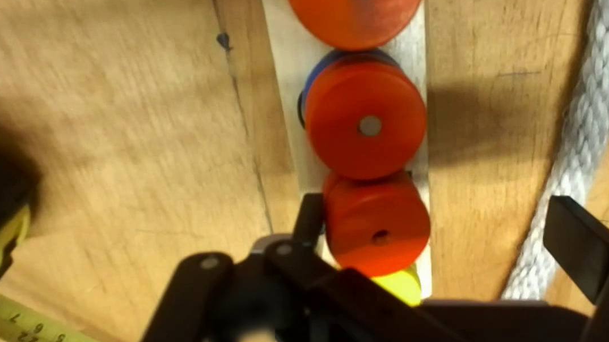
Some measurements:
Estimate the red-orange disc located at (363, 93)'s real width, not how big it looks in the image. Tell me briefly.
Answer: 3.8 cm wide.
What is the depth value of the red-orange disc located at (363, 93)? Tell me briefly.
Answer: It's about 12.5 cm away.
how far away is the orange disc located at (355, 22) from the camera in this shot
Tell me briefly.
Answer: Around 11.6 cm.
